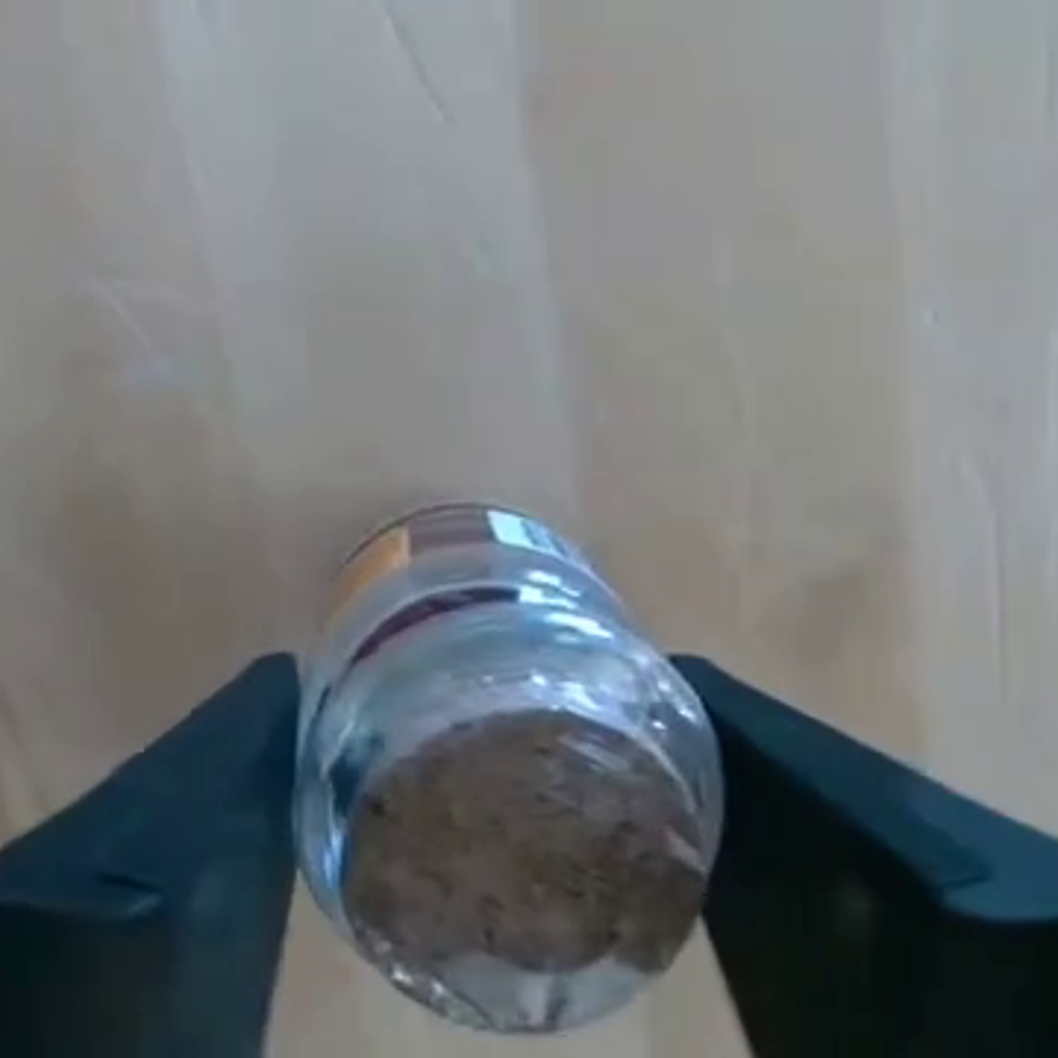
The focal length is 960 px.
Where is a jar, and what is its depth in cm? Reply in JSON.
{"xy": [506, 777], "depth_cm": 7.7}
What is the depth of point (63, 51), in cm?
11.5
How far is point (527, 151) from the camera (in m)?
0.120
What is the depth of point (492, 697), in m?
0.078
